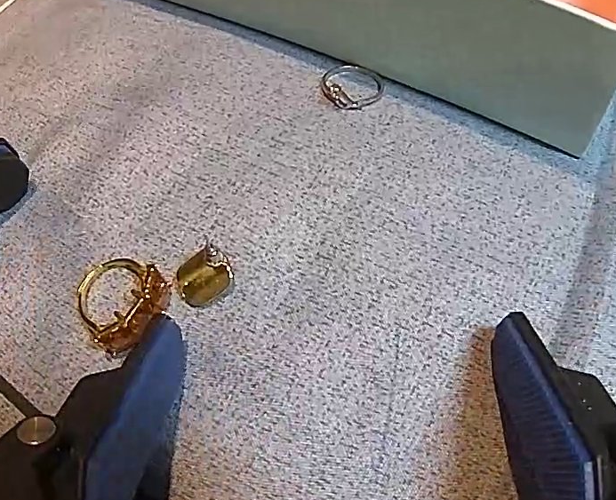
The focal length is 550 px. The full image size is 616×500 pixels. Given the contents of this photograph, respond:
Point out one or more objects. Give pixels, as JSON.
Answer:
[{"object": "gold ring", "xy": [119, 302]}]

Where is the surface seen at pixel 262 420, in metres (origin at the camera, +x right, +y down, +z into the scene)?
(-0.010, 0.038, 0.117)

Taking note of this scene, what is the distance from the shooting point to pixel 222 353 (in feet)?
0.41

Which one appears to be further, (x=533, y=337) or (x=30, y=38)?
(x=30, y=38)

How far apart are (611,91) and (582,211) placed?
3.4 centimetres

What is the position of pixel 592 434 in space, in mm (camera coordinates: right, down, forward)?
(44, 30, 74)

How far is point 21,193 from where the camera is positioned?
0.15 metres

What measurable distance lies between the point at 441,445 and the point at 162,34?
0.16m

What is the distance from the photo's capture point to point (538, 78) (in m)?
0.13

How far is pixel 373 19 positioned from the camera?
0.15m

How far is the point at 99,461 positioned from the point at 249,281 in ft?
0.21

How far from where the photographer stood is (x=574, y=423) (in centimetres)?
7.7

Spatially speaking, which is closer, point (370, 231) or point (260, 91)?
point (370, 231)

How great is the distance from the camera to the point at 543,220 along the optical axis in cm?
13.7

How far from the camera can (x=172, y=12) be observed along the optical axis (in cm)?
19.1

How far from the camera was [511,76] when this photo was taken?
5.38 inches

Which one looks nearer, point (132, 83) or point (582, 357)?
point (582, 357)
